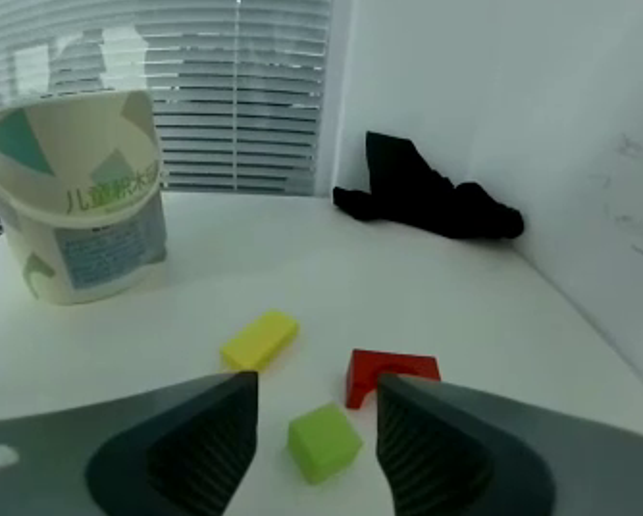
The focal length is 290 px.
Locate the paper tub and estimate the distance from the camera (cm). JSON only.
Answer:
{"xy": [85, 230], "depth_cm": 21.3}

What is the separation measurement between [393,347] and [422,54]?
0.46m

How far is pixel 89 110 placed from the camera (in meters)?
0.17

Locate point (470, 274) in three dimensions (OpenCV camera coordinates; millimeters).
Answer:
(195, 24, 359)

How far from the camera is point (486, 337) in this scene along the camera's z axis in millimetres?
264

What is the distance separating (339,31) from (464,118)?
0.900ft

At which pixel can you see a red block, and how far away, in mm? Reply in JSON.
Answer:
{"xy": [399, 364], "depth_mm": 195}

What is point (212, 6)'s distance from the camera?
1.214ft

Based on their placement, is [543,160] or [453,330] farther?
[543,160]

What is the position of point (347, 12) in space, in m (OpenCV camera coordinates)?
(0.042, -0.383, 0.363)

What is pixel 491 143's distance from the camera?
456mm

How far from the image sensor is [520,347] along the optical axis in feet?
0.83

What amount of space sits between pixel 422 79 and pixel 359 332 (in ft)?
1.41

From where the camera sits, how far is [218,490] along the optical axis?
0.07m

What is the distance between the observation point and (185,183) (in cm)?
53.8

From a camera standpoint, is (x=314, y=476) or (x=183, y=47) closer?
(x=314, y=476)

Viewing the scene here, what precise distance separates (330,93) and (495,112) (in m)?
0.30

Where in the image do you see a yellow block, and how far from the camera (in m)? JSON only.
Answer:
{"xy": [258, 341], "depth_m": 0.222}

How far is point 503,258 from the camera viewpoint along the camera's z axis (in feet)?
1.31

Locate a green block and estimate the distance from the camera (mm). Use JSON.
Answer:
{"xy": [324, 443], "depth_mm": 145}
